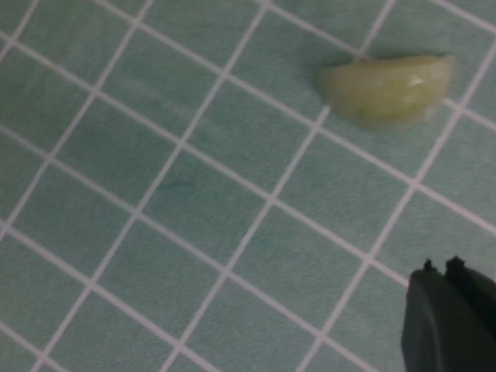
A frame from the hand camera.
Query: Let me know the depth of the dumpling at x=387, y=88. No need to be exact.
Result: approx. 23 centimeters
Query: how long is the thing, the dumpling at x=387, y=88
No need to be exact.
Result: approx. 5 centimeters
